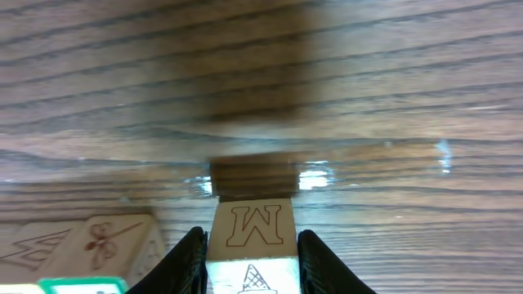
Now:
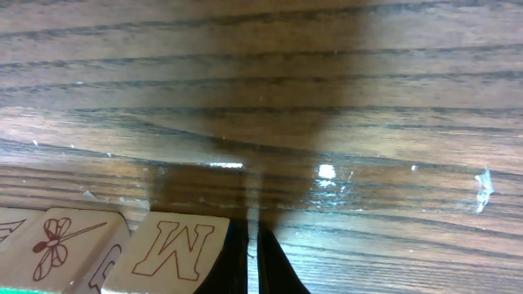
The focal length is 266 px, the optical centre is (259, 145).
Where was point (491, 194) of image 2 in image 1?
[452, 158]
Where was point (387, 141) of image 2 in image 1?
[364, 124]
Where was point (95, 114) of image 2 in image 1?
[132, 129]
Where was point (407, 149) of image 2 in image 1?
[380, 129]
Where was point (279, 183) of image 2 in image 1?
[284, 169]
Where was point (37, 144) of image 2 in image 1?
[83, 160]
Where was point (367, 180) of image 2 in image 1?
[353, 159]
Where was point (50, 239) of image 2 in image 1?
[98, 239]
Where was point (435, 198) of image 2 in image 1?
[409, 166]
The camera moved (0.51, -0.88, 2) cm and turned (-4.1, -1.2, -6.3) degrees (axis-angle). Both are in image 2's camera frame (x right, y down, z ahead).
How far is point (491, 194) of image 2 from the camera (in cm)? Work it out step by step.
Match in image 1: (452, 158)
Lens distortion: small
With the camera's turn undone = (452, 158) rotated by (4.1, 1.2, 6.3) degrees = (458, 161)
Parallax in x = 458 − 491 = -33 px
Pixels from centre = 458 − 259 = 199 px
Depth = (focal length × move right − pixels from centre × move ahead) / parallax = (266 × 0.51 − 199 × 2) / (-33) = (135.66 − 398) / (-33) = -262.34 / (-33) = 7.9 cm
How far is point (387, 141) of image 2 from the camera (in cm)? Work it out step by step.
Match in image 1: (364, 124)
Lens distortion: small
With the camera's turn undone = (364, 124) rotated by (4.1, 1.2, 6.3) degrees = (374, 117)
Parallax in y = 117 − 141 = -24 px
Pixels from centre = 117 − 145 = -28 px
Depth = (focal length × move down − pixels from centre × move ahead) / parallax = (266 × (-0.88) − (-28) × 2) / (-24) = (-234.08 − (-56)) / (-24) = -178.08 / (-24) = 7.4 cm
